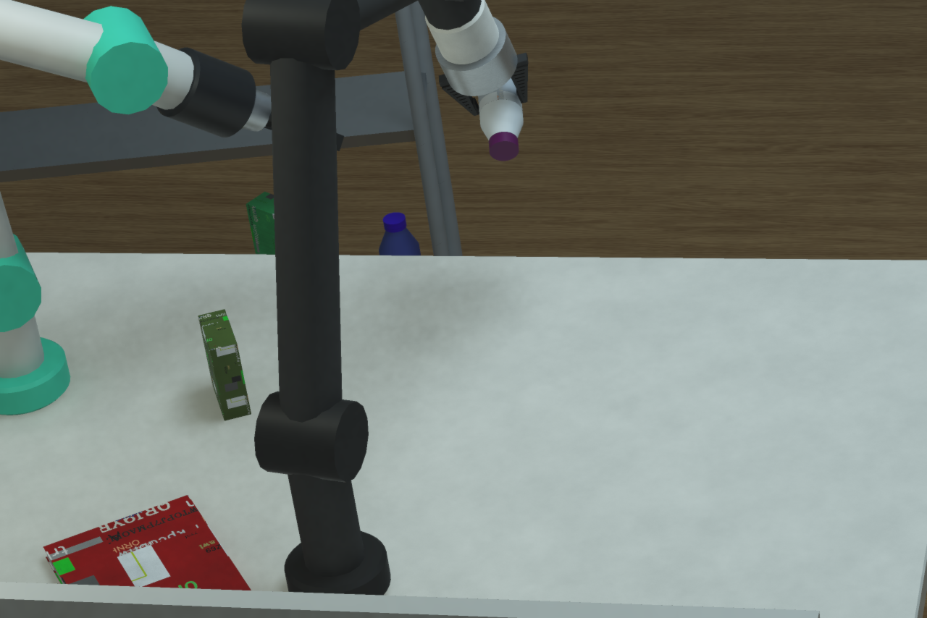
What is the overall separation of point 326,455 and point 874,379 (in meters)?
0.622

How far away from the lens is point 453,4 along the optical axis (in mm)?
3225

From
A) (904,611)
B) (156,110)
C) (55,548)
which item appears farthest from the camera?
(156,110)

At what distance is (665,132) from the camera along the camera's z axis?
5416 millimetres

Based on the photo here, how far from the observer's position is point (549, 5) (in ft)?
19.150

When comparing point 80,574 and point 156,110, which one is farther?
point 156,110

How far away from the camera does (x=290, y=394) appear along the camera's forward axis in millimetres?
3004

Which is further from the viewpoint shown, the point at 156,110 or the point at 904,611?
the point at 156,110

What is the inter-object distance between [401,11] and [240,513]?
3.531ft

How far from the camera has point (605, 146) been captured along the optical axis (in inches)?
212.76

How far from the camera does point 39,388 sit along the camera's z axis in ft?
11.288

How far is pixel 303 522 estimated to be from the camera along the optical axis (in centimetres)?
306.9

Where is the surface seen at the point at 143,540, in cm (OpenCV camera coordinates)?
(-31.1, 22.5, 321.6)

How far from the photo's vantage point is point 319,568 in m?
3.092

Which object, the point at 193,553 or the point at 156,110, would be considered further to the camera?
the point at 156,110

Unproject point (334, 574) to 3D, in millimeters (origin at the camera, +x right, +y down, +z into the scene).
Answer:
(-121, 248, 3092)

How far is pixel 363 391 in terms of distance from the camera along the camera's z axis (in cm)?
340.6

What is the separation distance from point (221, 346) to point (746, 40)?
2.455 m

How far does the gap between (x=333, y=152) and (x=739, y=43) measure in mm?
2764

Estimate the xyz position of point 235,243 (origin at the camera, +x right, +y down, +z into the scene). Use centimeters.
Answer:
(-36.5, -10.5, 530.1)

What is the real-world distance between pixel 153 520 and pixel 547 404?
1.367 ft

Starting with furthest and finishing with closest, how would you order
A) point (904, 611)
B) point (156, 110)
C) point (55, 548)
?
point (156, 110) > point (55, 548) > point (904, 611)

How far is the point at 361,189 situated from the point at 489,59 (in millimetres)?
2117
